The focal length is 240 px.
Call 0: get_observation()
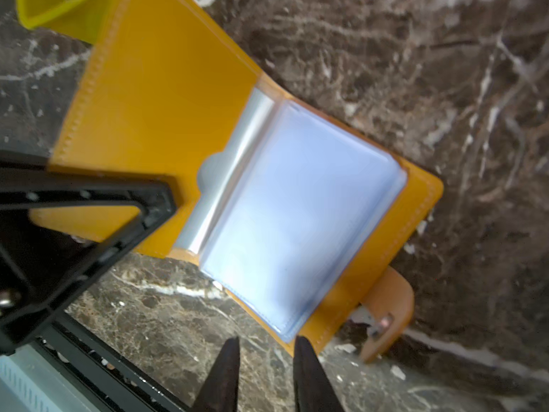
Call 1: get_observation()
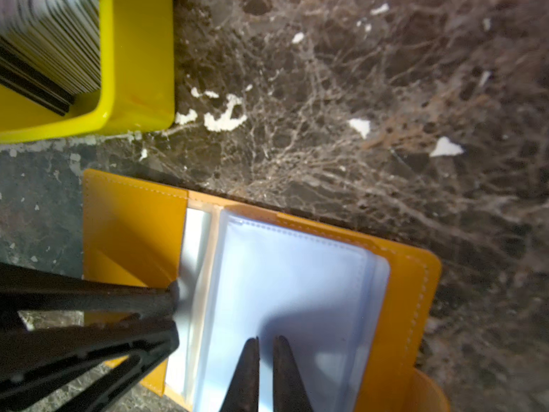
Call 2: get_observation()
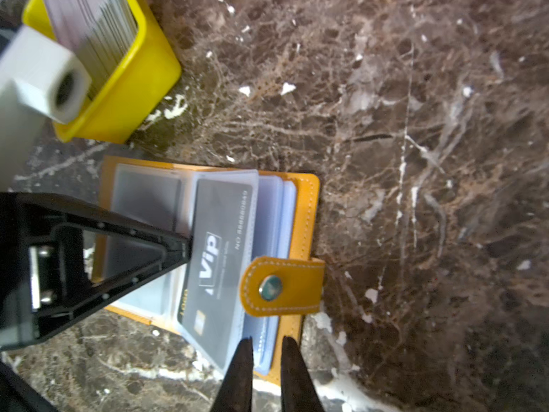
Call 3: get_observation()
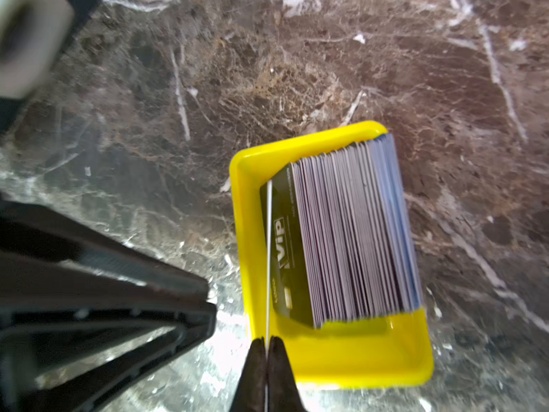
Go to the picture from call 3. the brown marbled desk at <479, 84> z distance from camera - 17.2 cm
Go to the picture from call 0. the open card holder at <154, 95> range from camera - 9.7 cm
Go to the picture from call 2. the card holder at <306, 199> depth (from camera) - 12.6 cm
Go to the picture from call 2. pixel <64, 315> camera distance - 11.2 cm
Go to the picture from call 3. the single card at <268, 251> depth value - 16.3 cm
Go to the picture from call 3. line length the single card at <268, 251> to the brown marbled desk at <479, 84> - 17.9 cm
